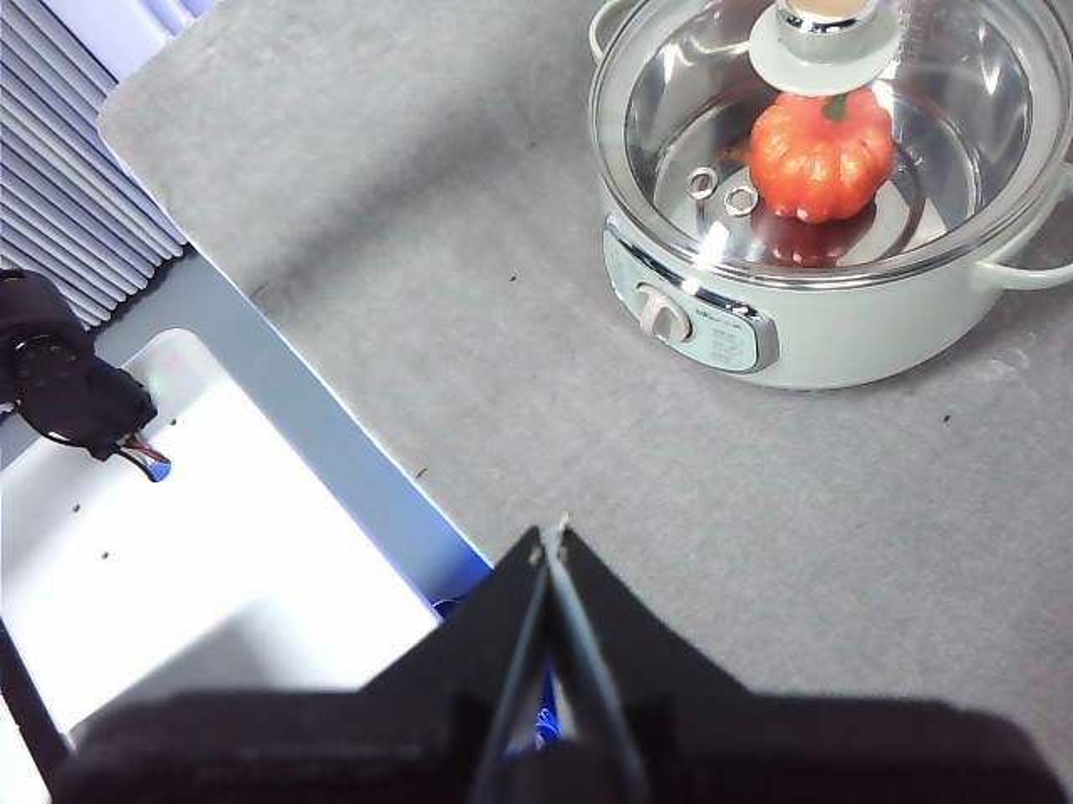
**Give your best guess for how wide the knob at pixel (664, 319) is. (Unit: cm) Leave out the unit.**
3.5

**Where along the depth axis is the pot at pixel (773, 302), counting from the camera in cm? Leave out the unit.**
36.8

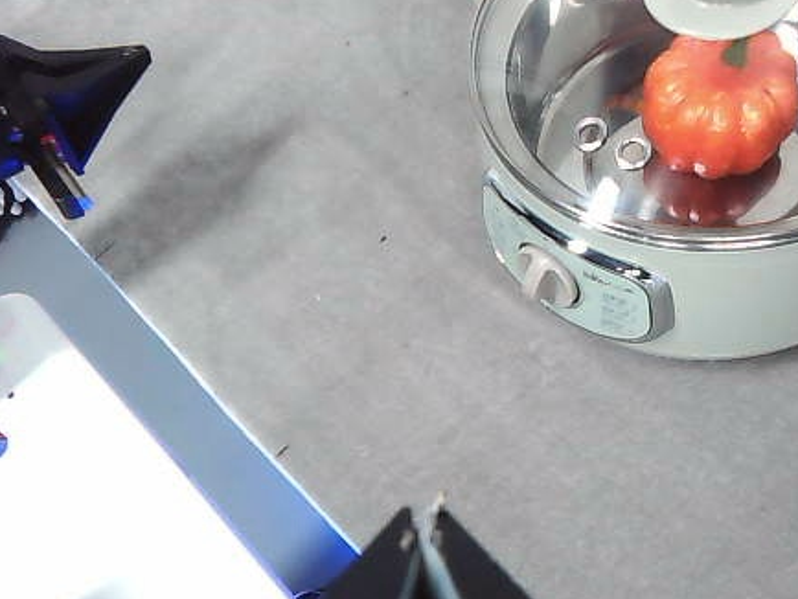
**Where along the depth axis is the knob at pixel (548, 283), counting from the camera in cm? Leave out the unit.**
41.7

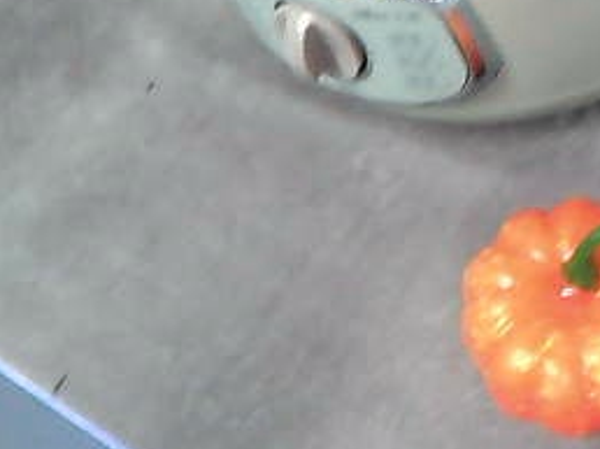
**Where along the depth axis is the knob at pixel (317, 45), counting from the camera in cm? Leave out the unit.**
38.4

